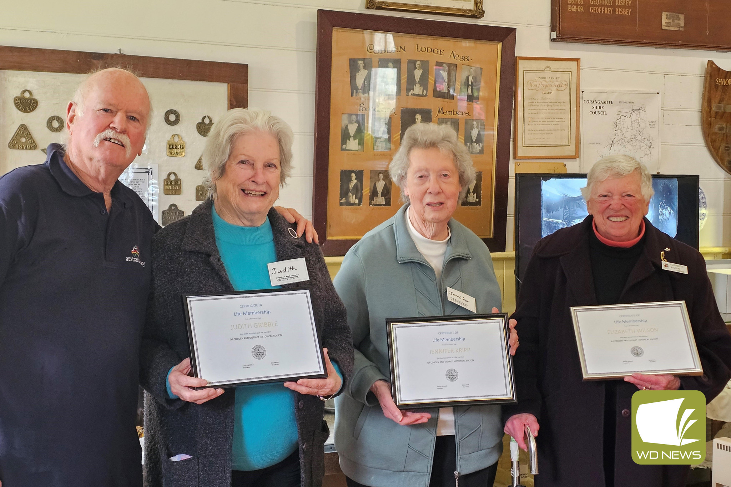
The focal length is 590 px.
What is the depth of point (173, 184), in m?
2.701
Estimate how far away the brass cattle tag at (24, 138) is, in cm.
250.0
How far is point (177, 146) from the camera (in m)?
2.691
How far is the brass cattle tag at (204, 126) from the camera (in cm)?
271.5
